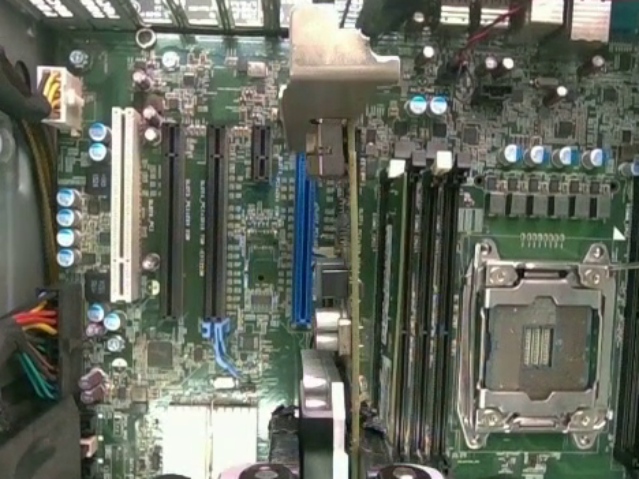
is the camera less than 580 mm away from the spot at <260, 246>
Yes
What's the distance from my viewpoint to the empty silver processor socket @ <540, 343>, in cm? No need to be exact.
26
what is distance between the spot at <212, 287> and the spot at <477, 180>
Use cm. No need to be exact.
14
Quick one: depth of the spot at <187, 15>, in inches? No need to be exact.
9
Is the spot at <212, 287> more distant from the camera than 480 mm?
No
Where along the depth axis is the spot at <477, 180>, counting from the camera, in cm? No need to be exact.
26
